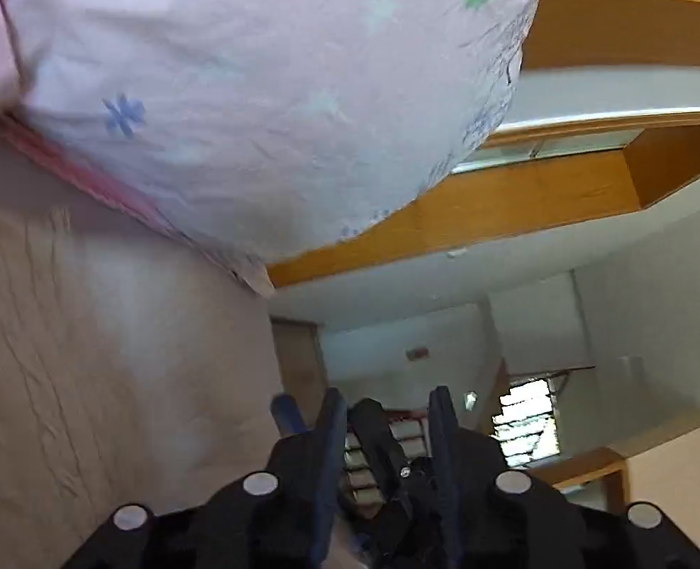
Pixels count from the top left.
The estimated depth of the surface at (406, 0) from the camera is 7.1 inches.
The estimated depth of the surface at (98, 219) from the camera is 9.4 inches.
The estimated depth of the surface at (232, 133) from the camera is 8.4 inches.
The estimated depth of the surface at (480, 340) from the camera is 167.7 inches.
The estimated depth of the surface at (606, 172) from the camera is 57.6 inches.
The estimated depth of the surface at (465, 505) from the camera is 3.1 inches.
